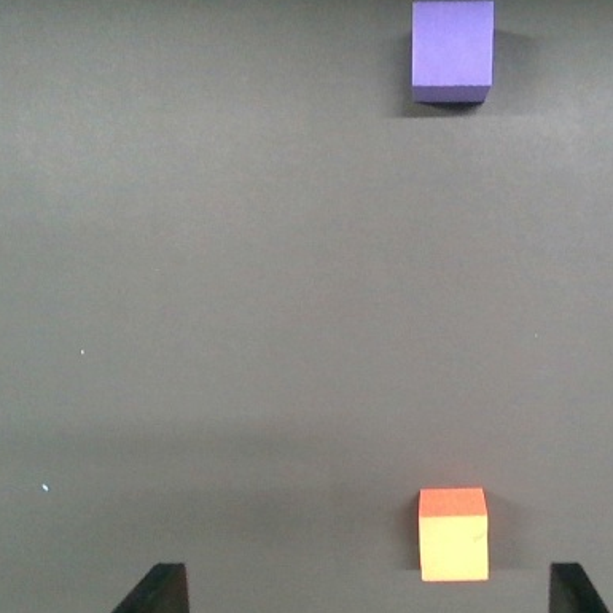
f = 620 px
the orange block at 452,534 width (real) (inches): 2.4
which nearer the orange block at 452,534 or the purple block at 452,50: purple block
